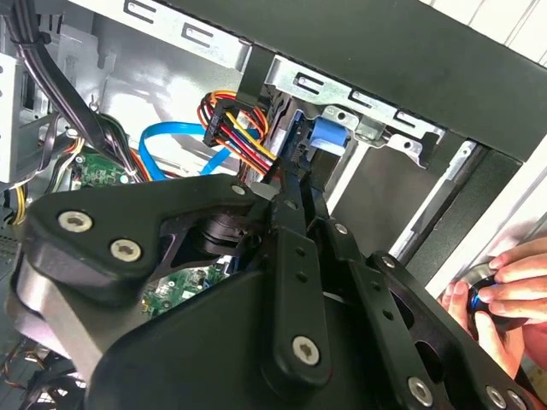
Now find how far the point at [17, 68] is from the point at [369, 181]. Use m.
Straight line: 0.238 metres.

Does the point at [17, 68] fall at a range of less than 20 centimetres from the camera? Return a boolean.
true

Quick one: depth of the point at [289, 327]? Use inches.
2.6 inches.

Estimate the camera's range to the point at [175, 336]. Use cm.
Looks like 6.1 centimetres.

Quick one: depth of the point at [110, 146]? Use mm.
Estimated at 243 millimetres.

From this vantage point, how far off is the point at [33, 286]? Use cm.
6.7 centimetres, roughly.

